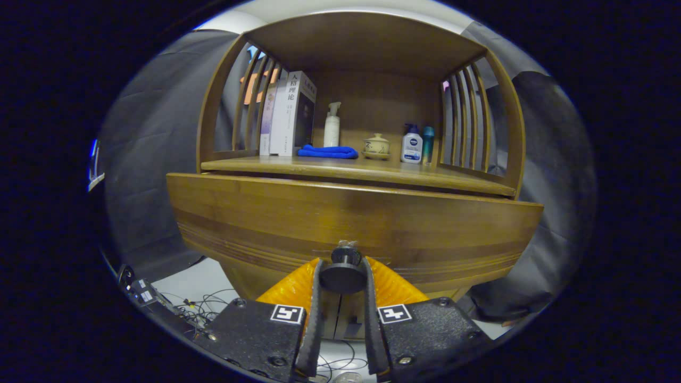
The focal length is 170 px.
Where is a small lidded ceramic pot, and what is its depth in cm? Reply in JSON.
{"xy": [376, 145], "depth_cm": 43.8}
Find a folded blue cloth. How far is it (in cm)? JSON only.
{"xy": [327, 152], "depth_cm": 38.8}
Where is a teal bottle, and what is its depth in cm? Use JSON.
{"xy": [428, 143], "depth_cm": 47.2}
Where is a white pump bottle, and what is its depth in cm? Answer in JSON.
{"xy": [332, 126], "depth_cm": 46.0}
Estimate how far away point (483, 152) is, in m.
0.258
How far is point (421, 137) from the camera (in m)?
0.484
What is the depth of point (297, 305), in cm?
7.2
